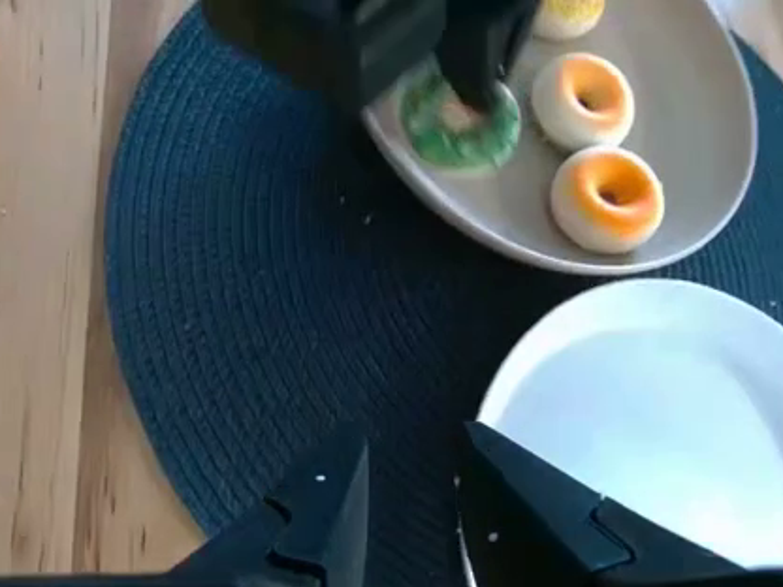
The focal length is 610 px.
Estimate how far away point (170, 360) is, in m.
0.218
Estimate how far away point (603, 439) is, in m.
0.249
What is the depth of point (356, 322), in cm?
24.0
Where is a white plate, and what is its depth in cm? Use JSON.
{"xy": [663, 38], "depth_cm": 29.7}
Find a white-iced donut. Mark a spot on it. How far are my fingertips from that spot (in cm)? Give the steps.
Where the fingertips would meet: at (423, 443), depth ≈ 10.9 cm
White-iced donut: at (584, 106), depth ≈ 27.6 cm
Ahead = object depth - fingertip depth = 27.6 - 10.9 = 16.7 cm
Right of the fingertips ≈ 9.0 cm
Down from the fingertips ≈ -12.5 cm
Straight-line distance = √(ahead² + right² + down²) = √(16.7² + 9.0² + (-12.5)²) = 22.7 cm
